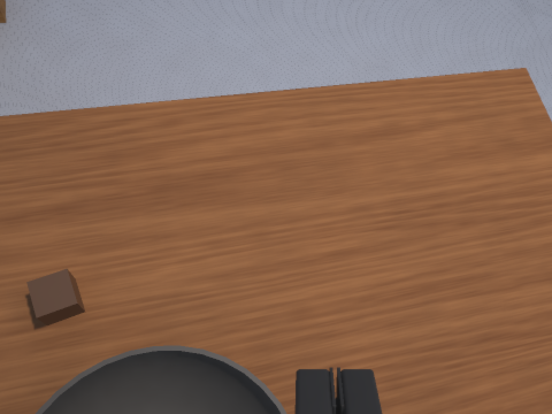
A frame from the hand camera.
1. Work out how far the block located at (55, 297) is from the camera's viewpoint.
It's about 35.2 centimeters away.
2. Which sits closer to the camera, the point at (206, 14) or the point at (62, 251), in this frame?
The point at (62, 251) is the nearer one.
3. the depth at the point at (384, 395)?
I'd say 37.5 centimeters.
4. What distance is the point at (123, 75) from the camera at?
Close to 155.2 centimeters.
5. What's the range from the camera to the point at (395, 239)?
It's 42.6 centimeters away.
6. depth from camera for the point at (350, 305)
39.9 centimeters from the camera.
